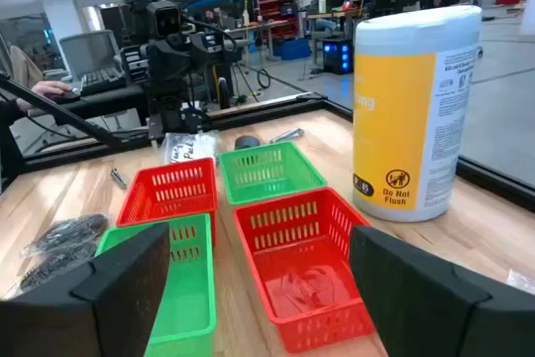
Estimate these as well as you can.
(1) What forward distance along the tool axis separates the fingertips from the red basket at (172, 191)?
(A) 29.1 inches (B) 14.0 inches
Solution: (B) 14.0 inches
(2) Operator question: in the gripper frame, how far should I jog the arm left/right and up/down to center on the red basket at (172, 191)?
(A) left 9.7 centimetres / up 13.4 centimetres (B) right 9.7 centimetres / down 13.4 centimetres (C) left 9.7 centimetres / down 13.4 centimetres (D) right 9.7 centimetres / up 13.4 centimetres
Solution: (C) left 9.7 centimetres / down 13.4 centimetres
